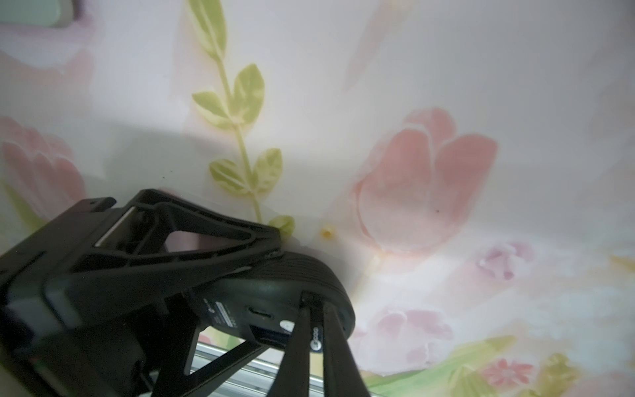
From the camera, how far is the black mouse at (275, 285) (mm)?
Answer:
Somewhere near 100 millimetres.
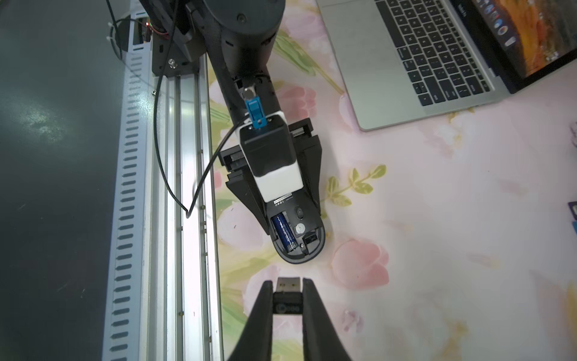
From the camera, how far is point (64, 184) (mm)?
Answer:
Somewhere near 276 millimetres.
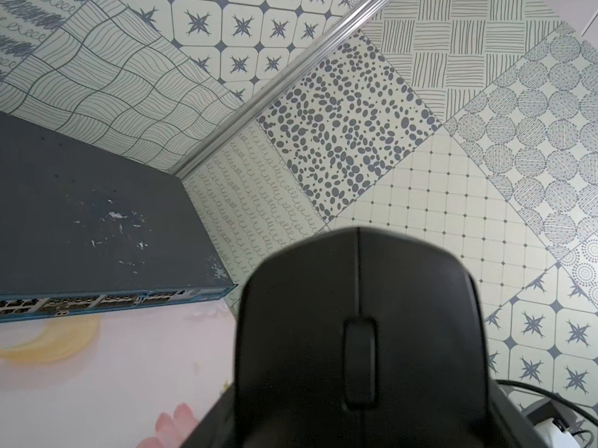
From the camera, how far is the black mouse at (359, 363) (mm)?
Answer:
Somewhere near 72 millimetres.
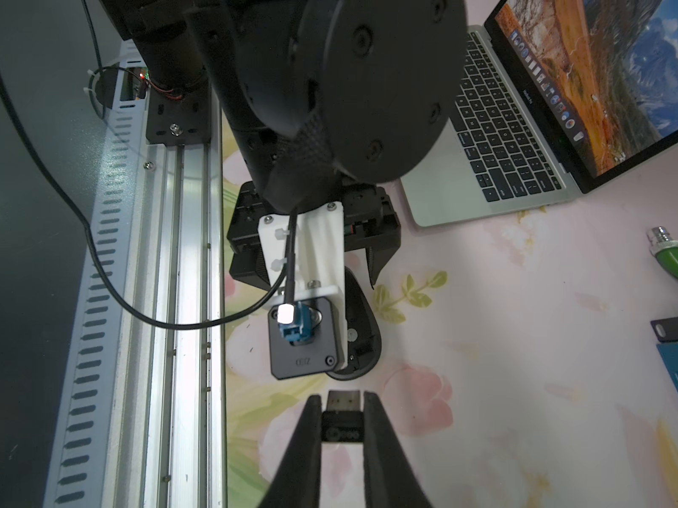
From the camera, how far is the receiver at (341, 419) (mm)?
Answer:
Somewhere near 89 millimetres.
